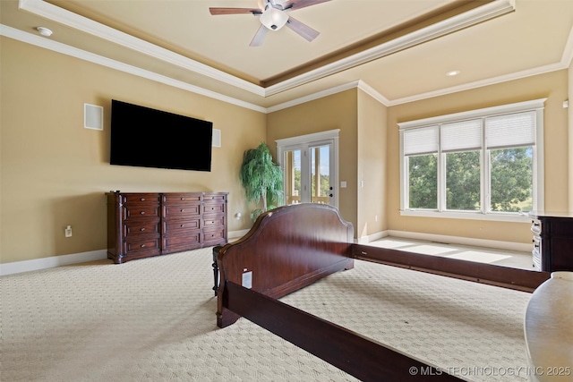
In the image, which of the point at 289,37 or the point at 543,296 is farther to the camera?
the point at 289,37

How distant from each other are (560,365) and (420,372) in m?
0.63

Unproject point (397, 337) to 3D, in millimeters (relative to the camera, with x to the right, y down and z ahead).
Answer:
(760, 1001, 1755)

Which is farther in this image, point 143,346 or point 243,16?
point 243,16

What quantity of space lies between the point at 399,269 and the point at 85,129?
15.3 feet

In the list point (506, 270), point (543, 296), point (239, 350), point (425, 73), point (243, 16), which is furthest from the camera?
point (425, 73)

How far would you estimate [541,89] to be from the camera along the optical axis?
407cm

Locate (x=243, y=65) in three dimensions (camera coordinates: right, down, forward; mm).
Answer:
(-742, -2187, 4492)

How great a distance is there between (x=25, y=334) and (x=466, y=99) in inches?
256

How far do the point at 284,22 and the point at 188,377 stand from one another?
3190 mm

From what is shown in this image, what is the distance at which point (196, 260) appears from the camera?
3.67 meters

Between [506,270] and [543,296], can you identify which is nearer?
[543,296]

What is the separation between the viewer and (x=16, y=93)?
3.12m

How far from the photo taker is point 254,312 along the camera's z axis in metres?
1.54

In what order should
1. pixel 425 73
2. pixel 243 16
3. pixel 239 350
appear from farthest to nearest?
pixel 425 73 > pixel 243 16 > pixel 239 350

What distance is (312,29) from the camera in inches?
115

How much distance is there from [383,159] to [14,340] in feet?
18.8

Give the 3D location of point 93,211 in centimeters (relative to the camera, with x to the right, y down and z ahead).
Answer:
(-277, 30, 370)

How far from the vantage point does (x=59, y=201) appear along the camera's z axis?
3426mm

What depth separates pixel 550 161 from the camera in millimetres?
3979

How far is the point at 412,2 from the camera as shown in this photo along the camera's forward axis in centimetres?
296

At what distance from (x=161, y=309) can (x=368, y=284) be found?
2.01m

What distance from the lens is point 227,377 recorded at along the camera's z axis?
1.42 m
